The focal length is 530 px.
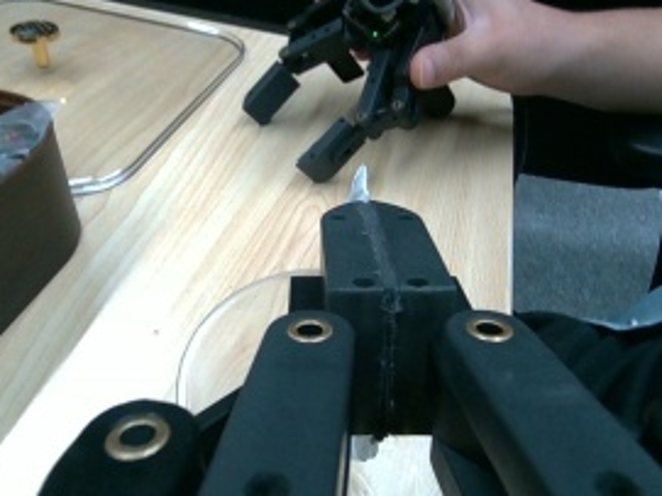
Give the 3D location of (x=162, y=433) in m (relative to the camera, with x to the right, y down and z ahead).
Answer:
(-0.020, 0.022, 0.061)

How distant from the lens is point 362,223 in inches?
5.02

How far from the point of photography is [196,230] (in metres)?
0.292

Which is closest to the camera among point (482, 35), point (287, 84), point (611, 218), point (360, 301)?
point (360, 301)

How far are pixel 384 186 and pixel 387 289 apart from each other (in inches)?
10.04

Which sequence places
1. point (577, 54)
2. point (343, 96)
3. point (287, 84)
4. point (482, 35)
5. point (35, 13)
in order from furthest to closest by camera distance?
1. point (35, 13)
2. point (343, 96)
3. point (287, 84)
4. point (577, 54)
5. point (482, 35)

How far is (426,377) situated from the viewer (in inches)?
3.56

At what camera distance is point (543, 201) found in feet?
4.551

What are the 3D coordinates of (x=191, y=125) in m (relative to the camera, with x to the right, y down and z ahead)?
(-0.097, -0.085, 0.370)

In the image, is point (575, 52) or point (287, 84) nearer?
point (575, 52)

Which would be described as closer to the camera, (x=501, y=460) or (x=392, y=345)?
(x=501, y=460)

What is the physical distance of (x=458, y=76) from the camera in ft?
1.019

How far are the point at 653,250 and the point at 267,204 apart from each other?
1.274 meters

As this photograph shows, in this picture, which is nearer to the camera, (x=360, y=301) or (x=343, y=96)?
(x=360, y=301)

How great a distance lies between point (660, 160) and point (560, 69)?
3.57 inches

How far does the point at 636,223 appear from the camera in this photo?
135.7cm

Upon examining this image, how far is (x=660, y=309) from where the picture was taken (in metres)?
0.330

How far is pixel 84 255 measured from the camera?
0.270 meters

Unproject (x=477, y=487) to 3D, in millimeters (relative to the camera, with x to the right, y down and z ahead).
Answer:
(21, 34, 75)

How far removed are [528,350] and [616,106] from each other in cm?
35.1

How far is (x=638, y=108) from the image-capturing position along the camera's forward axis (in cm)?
36.0

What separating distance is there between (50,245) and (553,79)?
307 millimetres

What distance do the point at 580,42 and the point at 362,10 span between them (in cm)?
13.7
